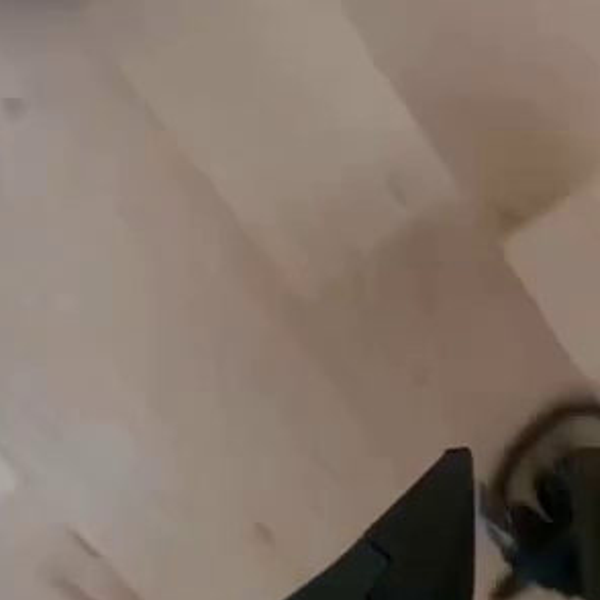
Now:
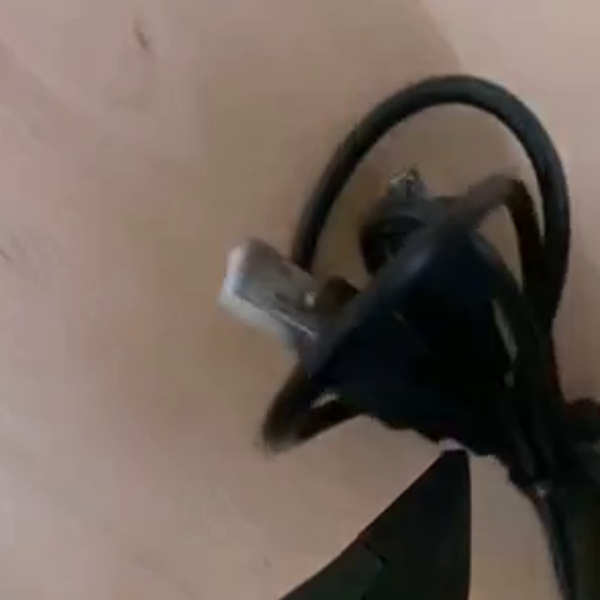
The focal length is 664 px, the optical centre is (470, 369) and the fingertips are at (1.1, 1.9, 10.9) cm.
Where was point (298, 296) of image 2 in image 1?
[503, 516]
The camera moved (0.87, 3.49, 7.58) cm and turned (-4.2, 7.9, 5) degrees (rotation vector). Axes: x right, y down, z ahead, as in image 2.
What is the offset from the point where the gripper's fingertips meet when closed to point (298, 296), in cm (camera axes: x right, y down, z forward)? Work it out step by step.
Same point in image 1: (503, 516)
Lens distortion: small
Corrected for the turn = (503, 516) rotated by (4.2, -7.9, -5) degrees = (422, 466)
Shift in y = 466 − 296 = 170 px
Pixels from centre = 466 − 369 = 97 px
Depth = (focal length × move down − pixels from centre × move ahead) / shift = (664 × 3.49 − 97 × 7.58) / 170 = (2317.36 − 735.26) / 170 = 1582.1 / 170 = 9.3 cm
Right of the camera = (x − centre x) × depth / focal length = (298 − 470) × 9.3 / 664 = -2.4 cm
Down from the camera = (y − centre y) × depth / focal length = (296 − 369) × 9.3 / 664 = -1.0 cm
Offset = (right, down, depth) − fingertips = (-2.4, -1.0, 9.3) − (1.1, 1.9, 10.9) = (-3.5, -2.9, -1.6) cm
Between the fingers? no
